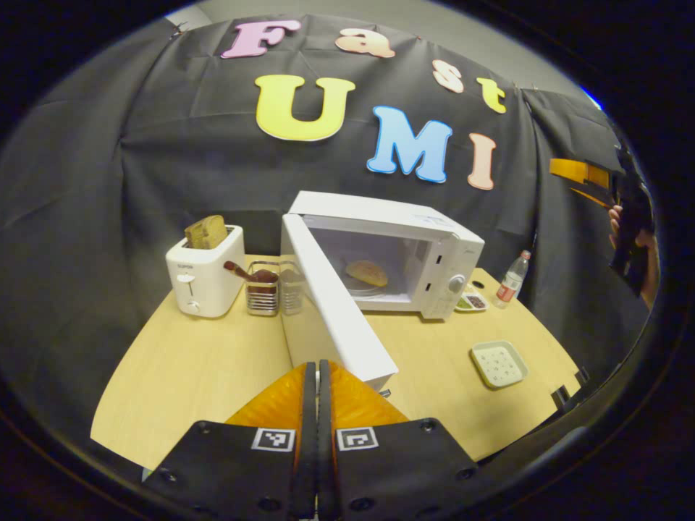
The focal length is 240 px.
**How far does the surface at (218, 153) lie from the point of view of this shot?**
About 59.2 cm from the camera.

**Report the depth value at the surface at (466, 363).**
Looks like 45.1 cm.

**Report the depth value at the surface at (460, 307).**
Estimated at 64.9 cm.

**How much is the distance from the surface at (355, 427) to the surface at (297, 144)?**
Just about 80.1 cm.

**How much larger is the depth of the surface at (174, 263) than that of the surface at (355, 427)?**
My estimate is 31.0 cm.

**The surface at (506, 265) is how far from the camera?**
Maybe 106.2 cm.

